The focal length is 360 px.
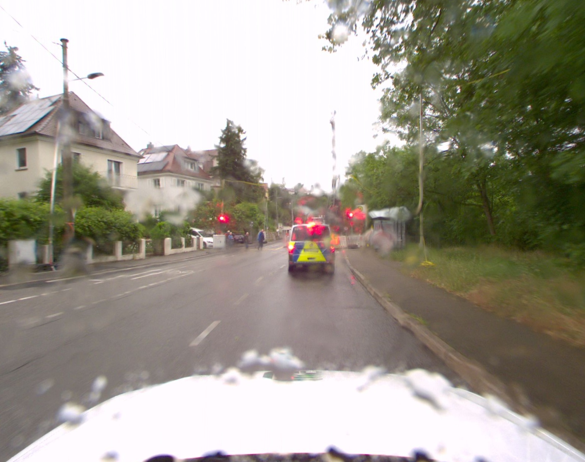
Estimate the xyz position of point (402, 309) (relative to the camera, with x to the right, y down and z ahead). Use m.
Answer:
(1.97, 1.39, 6.49)

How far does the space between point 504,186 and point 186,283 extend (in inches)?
349

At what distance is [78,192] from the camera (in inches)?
812

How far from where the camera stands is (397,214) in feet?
70.1

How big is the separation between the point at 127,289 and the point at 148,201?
36042mm

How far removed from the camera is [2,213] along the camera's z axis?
1197 centimetres

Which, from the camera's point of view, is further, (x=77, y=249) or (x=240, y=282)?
(x=77, y=249)

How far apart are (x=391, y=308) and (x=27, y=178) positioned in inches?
1055

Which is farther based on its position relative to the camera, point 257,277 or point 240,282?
point 257,277

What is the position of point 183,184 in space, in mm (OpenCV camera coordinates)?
(-13984, -5811, 45812)

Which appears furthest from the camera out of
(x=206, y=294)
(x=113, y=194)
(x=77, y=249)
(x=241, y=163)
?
(x=241, y=163)

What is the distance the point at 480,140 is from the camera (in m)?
6.28

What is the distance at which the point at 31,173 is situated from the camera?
23992mm

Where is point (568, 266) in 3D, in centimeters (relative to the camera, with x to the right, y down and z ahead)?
(448, 56, 592)

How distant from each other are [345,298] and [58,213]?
13068mm

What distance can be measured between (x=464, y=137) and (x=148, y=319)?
666 centimetres

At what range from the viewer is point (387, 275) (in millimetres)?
11696

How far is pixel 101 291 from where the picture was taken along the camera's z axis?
9167 millimetres

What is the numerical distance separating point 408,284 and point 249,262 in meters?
11.1

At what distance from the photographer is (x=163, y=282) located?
10.7 m

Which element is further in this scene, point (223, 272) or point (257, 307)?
point (223, 272)

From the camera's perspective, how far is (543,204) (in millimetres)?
7458

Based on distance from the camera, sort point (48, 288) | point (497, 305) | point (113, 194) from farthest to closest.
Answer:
point (113, 194) > point (48, 288) > point (497, 305)
